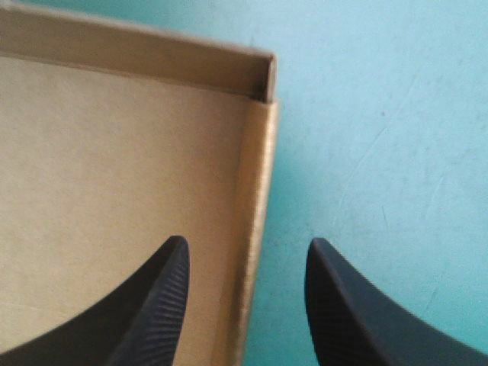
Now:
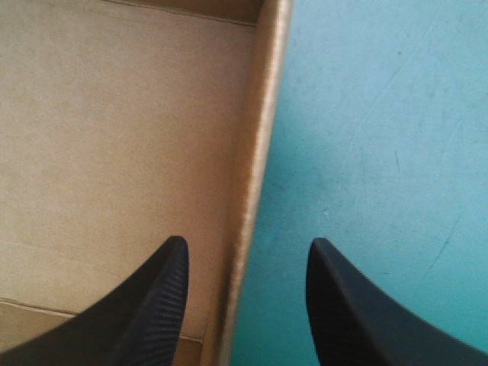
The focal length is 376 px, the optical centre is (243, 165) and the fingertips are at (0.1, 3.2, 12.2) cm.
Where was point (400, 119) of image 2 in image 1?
[386, 176]
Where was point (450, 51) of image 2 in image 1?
[431, 111]
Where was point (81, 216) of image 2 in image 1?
[82, 278]
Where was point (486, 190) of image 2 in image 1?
[468, 242]
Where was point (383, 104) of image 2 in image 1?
[369, 162]
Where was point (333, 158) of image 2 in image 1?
[324, 214]
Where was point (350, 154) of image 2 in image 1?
[339, 210]
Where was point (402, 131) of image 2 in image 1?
[388, 187]
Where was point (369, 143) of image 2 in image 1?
[357, 199]
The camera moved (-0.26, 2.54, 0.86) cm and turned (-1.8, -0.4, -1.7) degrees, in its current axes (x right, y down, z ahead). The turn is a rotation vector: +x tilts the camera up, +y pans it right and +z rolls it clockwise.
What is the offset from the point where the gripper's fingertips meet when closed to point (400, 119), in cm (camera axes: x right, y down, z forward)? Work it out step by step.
Same point in image 1: (386, 176)
Lens distortion: small
Without the rotation = (386, 176) rotated by (1.8, 0.4, 1.7) degrees = (389, 168)
Disparity in y = 168 − 119 = 49 px
Pixels from centre = 168 − 165 = 3 px
Depth = (focal length × move down − pixels from centre × move ahead) / disparity = (376 × 2.54 − 3 × 0.86) / 49 = (955.04 − 2.58) / 49 = 952.46 / 49 = 19.4 cm
Right of the camera = (x − centre x) × depth / focal length = (400 − 243) × 19.4 / 376 = 8.1 cm
Down from the camera = (y − centre y) × depth / focal length = (119 − 165) × 19.4 / 376 = -2.4 cm
From the fingertips = (right, down, depth) − fingertips = (8.1, -2.4, 19.4) − (0.1, 3.2, 12.2) = (8.0, -5.6, 7.2) cm
Between the fingers? no
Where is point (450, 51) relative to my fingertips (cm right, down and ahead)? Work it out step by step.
Same point in image 1: (431, 111)
Lens distortion: small
Without the rotation = (431, 111) rotated by (1.8, 0.4, 1.7) degrees = (437, 104)
Disparity in y = 104 − 51 = 53 px
Pixels from centre = 104 − 165 = -61 px
Depth = (focal length × move down − pixels from centre × move ahead) / disparity = (376 × 2.54 − (-61) × 0.86) / 53 = (955.04 − (-52.46)) / 53 = 1007.5 / 53 = 19.0 cm
Right of the camera = (x − centre x) × depth / focal length = (450 − 243) × 19.0 / 376 = 10.5 cm
Down from the camera = (y − centre y) × depth / focal length = (51 − 165) × 19.0 / 376 = -5.8 cm
From the fingertips = (right, down, depth) − fingertips = (10.5, -5.8, 19.0) − (0.1, 3.2, 12.2) = (10.4, -9.0, 6.8) cm
Between the fingers? no
